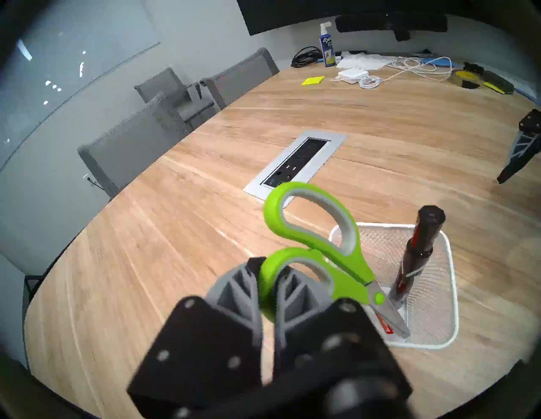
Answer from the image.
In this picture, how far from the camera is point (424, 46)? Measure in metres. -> around 0.702 m
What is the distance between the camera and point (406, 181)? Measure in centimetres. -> around 32.8 cm
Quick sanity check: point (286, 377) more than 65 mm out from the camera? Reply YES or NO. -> NO
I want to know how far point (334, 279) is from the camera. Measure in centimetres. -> around 11.6 cm
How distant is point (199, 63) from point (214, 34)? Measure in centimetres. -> around 42.4 cm
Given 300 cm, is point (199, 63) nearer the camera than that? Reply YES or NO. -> YES
